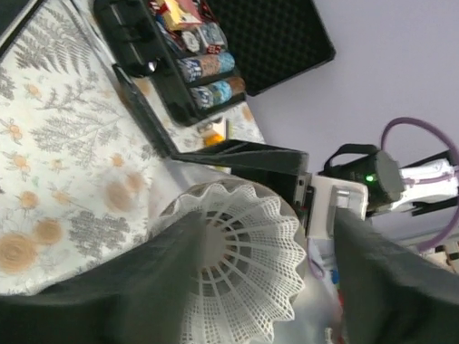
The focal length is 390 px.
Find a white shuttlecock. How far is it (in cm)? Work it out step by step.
Position in the image: (248, 281)
Edge pixels: (214, 183), (254, 340)
Size in pixels = √((254 − 214)² + (340 − 183)²) = 162 px
True size ≈ 6.0 cm
Distance from the camera = focal length × true size ÷ size in pixels = 390 × 6.0 ÷ 162 = 14.4 cm
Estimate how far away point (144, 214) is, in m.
0.543
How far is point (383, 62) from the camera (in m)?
0.834
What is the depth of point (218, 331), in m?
0.144
